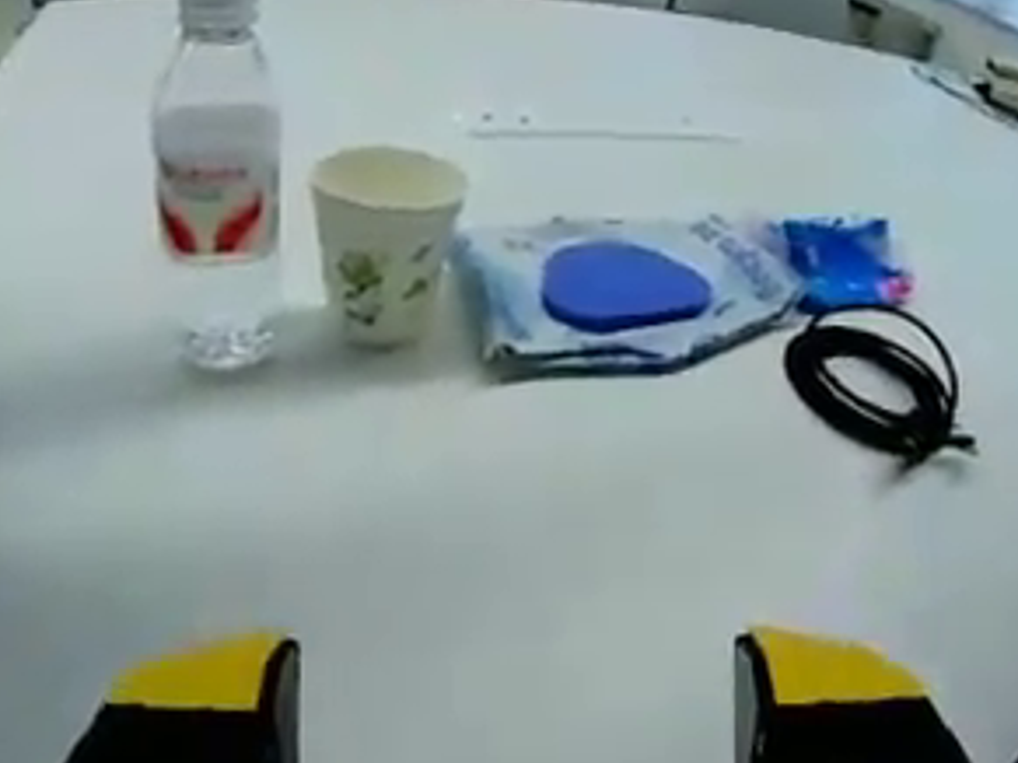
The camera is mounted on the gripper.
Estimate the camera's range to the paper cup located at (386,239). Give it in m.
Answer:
0.317 metres
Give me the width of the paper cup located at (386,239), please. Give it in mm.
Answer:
59 millimetres
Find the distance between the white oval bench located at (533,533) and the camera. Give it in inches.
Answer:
11.0 inches
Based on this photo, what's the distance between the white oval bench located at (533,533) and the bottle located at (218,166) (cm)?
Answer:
18.8 centimetres
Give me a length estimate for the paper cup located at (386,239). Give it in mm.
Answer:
98 millimetres
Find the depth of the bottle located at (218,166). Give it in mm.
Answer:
265 millimetres
